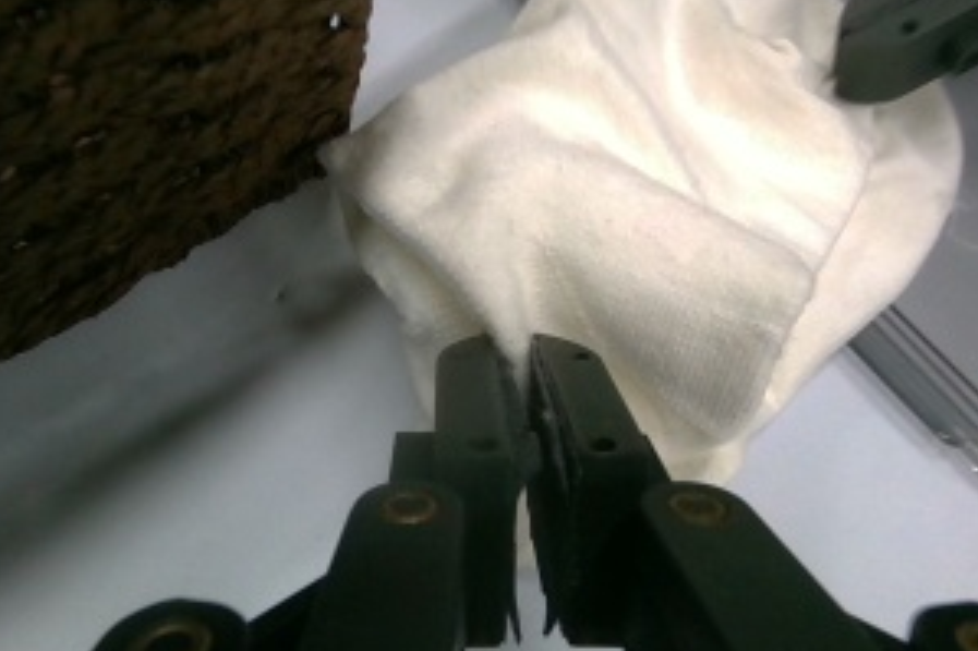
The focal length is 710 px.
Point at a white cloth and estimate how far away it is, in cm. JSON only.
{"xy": [626, 191], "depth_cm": 10.9}
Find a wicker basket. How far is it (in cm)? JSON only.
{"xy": [34, 116], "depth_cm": 8.0}
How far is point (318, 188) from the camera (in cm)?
14.2
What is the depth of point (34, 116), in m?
0.08
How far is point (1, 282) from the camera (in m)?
0.10
